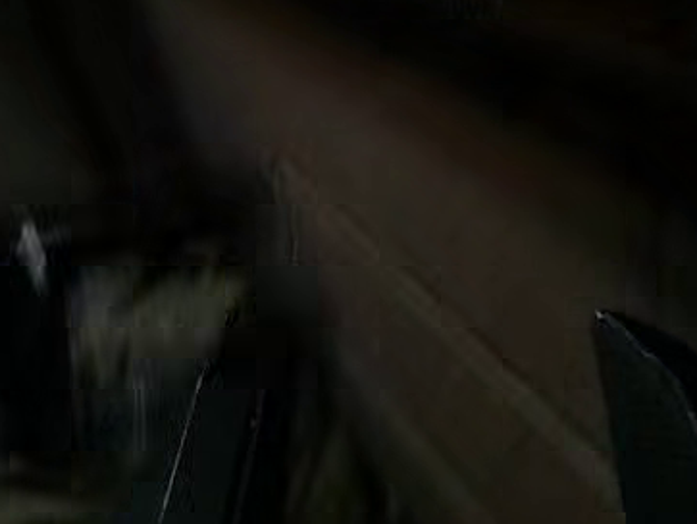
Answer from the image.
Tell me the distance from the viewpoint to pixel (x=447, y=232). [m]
0.433
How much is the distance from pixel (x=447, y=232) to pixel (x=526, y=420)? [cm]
12.1
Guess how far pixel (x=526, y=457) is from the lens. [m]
0.483
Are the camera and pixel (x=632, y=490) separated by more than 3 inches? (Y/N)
Y
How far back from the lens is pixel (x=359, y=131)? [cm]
48.9
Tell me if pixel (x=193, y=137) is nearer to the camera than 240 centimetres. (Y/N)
Y
